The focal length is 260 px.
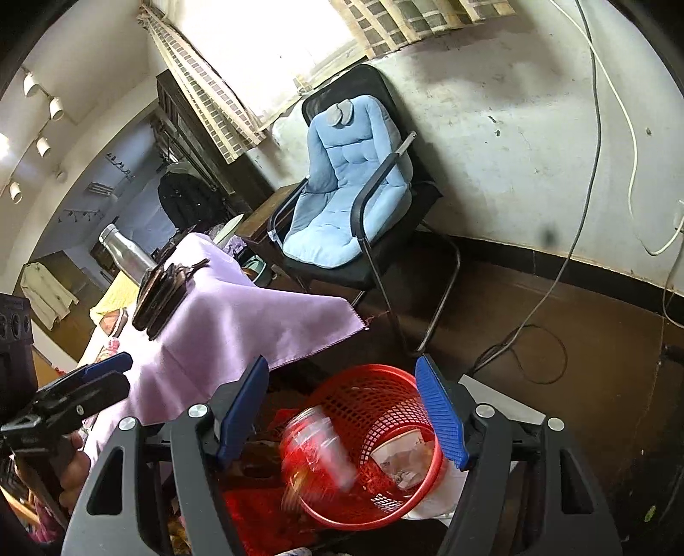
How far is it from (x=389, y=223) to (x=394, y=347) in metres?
0.491

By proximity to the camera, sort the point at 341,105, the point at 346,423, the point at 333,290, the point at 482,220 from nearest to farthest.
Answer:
the point at 346,423, the point at 341,105, the point at 482,220, the point at 333,290

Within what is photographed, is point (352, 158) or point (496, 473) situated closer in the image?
point (496, 473)

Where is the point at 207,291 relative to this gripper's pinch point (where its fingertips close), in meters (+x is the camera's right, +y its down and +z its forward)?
(-0.146, -0.036, 0.125)

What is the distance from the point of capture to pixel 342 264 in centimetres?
72.7

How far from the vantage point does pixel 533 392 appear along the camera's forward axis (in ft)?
1.923

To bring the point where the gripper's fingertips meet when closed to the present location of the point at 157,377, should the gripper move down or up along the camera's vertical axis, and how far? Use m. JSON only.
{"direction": "down", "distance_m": 0.060}

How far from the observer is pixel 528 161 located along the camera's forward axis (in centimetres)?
52.0

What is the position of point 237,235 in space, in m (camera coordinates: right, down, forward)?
(-0.678, -0.361, 1.569)

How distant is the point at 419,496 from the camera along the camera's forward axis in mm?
184

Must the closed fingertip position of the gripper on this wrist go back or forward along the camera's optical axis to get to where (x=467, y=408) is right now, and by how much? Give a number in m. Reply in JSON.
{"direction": "back", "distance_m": 0.054}

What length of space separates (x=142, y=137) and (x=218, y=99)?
316.6 cm

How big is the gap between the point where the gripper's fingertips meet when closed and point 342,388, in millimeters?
235

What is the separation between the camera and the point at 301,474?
0.899 feet

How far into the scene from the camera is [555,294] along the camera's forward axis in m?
0.716

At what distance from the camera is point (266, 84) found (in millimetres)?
975

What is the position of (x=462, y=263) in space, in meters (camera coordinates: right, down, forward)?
(0.518, -0.122, 1.060)

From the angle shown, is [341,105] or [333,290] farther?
[333,290]

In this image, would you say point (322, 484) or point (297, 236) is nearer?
point (322, 484)

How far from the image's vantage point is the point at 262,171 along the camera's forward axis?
181.9 cm

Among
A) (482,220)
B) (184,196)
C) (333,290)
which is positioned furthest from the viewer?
(184,196)

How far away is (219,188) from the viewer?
2226mm

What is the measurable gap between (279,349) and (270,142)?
1.512 m

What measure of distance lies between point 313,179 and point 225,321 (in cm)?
87.7

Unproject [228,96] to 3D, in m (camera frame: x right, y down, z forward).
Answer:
(-0.635, -1.081, 1.055)

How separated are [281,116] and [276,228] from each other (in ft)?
2.111

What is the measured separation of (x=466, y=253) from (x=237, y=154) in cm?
130.7
